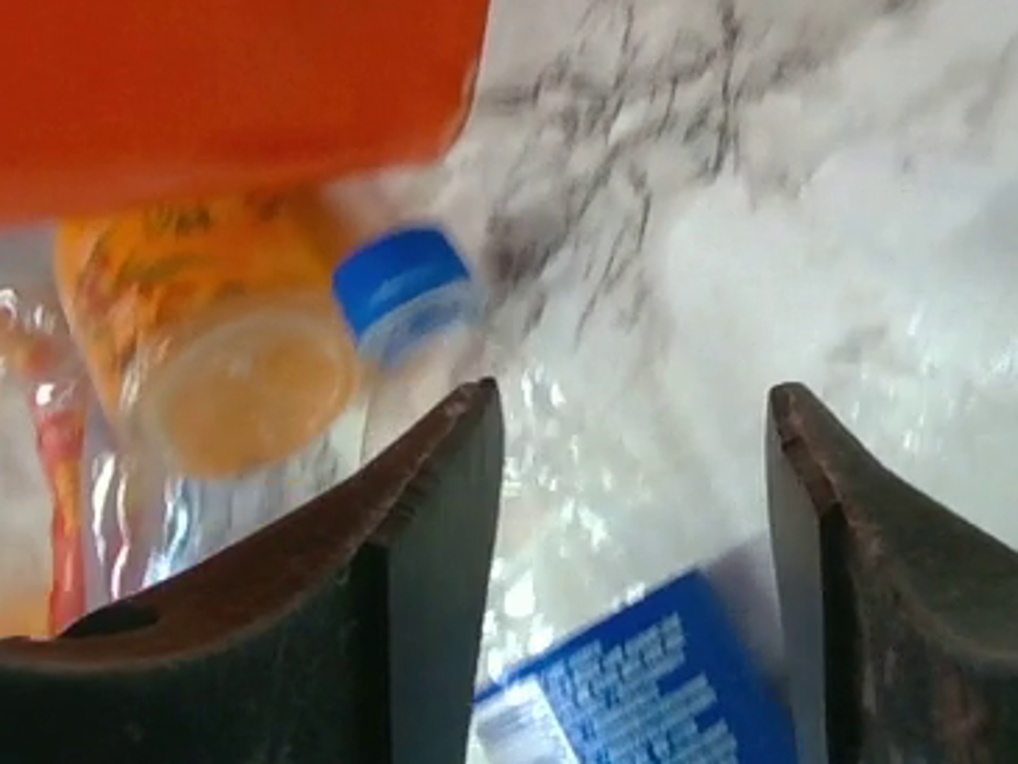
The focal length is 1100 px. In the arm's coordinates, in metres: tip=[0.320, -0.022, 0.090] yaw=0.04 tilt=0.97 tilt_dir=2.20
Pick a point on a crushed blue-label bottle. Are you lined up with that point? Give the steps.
Crushed blue-label bottle: pixel (640, 743)
Going straight down, the gripper lands at: (900, 329)
Offset right in the picture ~ -0.033 m
Offset up in the picture ~ -0.078 m
Picture right, in the arm's axes = (cos(yaw), sin(yaw)) = (cos(0.04), sin(0.04)) = (0.999, 0.040)
Picture up, in the arm's axes = (-sin(yaw), cos(yaw)) = (-0.040, 0.999)
Move = offset right * picture right + offset up * picture up = -0.033 * (0.999, 0.040) + (-0.078) * (-0.040, 0.999) = (-0.030, -0.079) m
Target = tip + move = (0.320, -0.022) + (-0.030, -0.079) = (0.290, -0.101) m
Length of the move = sqrt((-0.030)**2 + (-0.079)**2) = 0.085 m
Lined up (within 0.02 m)? 0.085 >= 0.02, so no
